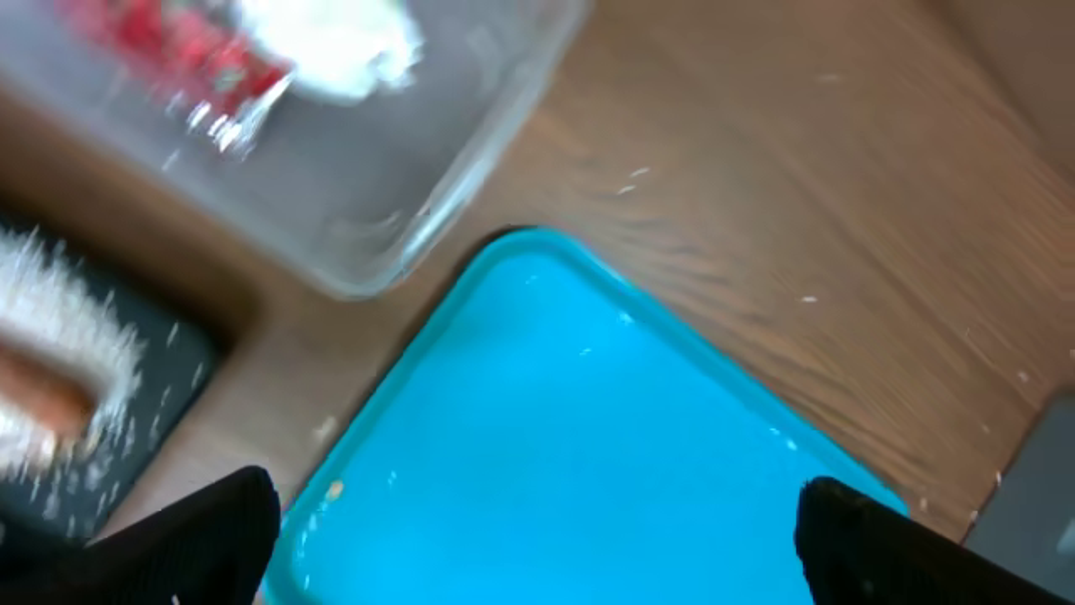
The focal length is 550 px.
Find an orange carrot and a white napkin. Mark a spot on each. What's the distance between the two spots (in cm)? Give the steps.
Orange carrot: at (34, 404), depth ≈ 29.0 cm
White napkin: at (338, 42), depth ≈ 27.7 cm
Offset across the image ≈ 25.2 cm
Depth offset = 29.0 − 27.7 = 1.3 cm
Distance = √(offset across the image² + depth offset²) = √(25.2² + 1.3²) = 25.2 cm
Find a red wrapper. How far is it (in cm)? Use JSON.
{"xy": [170, 42], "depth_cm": 27.2}
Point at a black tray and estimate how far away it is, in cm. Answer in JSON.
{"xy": [153, 395], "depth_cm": 30.9}
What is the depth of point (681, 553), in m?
0.402
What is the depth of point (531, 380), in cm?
36.4
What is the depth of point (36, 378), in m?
0.290
